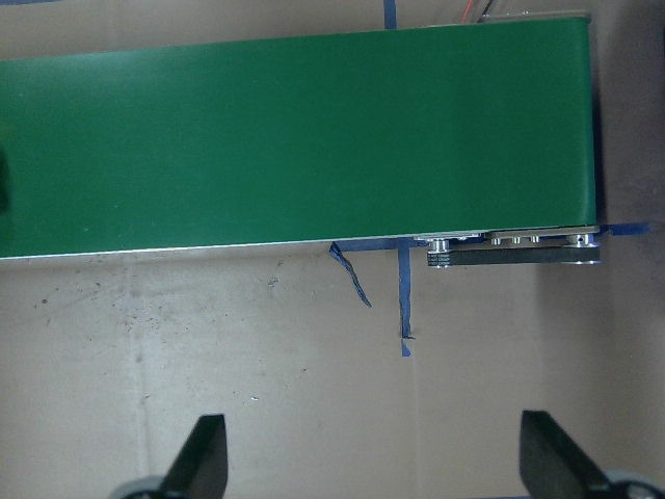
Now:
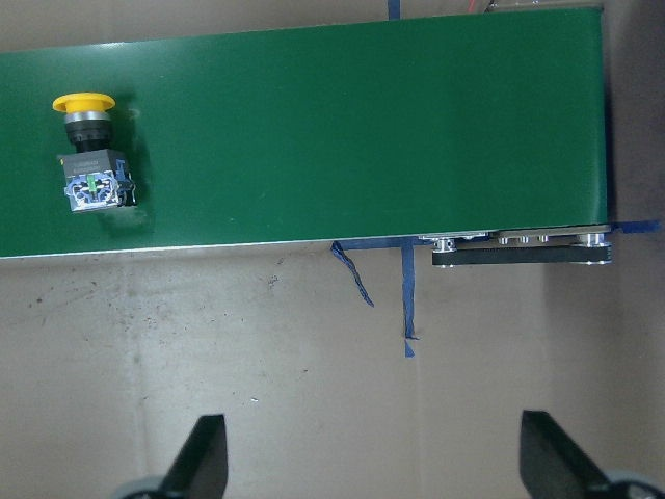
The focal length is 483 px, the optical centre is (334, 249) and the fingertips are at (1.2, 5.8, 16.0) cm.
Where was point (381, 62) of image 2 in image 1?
[379, 70]
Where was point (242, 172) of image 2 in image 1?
[243, 174]
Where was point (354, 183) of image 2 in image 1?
[353, 185]
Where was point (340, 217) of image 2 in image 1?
[339, 218]
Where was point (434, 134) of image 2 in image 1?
[431, 138]
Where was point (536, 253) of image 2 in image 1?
[528, 253]
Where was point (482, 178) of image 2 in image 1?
[476, 180]
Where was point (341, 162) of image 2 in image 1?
[340, 165]
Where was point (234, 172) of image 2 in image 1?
[235, 174]
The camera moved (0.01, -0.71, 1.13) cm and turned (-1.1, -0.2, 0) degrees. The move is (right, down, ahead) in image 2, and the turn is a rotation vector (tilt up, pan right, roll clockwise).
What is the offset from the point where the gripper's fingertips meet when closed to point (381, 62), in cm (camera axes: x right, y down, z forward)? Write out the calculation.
Match in image 1: (379, 70)
Lens distortion: small
Without the rotation = (379, 70) rotated by (1.1, 0.2, 0) degrees = (381, 59)
Disparity in y = 59 - 62 = -3 px, too small to triangulate
Depth ≈ 33.8 cm
Right of the camera = (x - centre x) * depth / focal length = (381 - 334) * 33.8 / 483 = 3.3 cm
Down from the camera = (y - centre y) * depth / focal length = (62 - 249) * 33.8 / 483 = -13.1 cm
Offset = (right, down, depth) - fingertips = (3.3, -13.1, 33.8) - (1.2, 5.8, 16.0) = (2.1, -18.9, 17.8) cm
Would the fingertips close on that exact spot? no
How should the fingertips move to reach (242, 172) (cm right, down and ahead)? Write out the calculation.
Match in image 1: (243, 174)
Lens distortion: small
Without the rotation = (243, 174) rotated by (1.1, 0.2, 0) degrees = (244, 165)
Disparity in y = 165 - 172 = -7 px, too small to triangulate
Depth ≈ 34.8 cm
Right of the camera = (x - centre x) * depth / focal length = (242 - 334) * 34.8 / 483 = -6.6 cm
Down from the camera = (y - centre y) * depth / focal length = (172 - 249) * 34.8 / 483 = -5.5 cm
Offset = (right, down, depth) - fingertips = (-6.6, -5.5, 34.8) - (1.2, 5.8, 16.0) = (-7.8, -11.3, 18.8) cm
Would the fingertips close on that exact spot? no
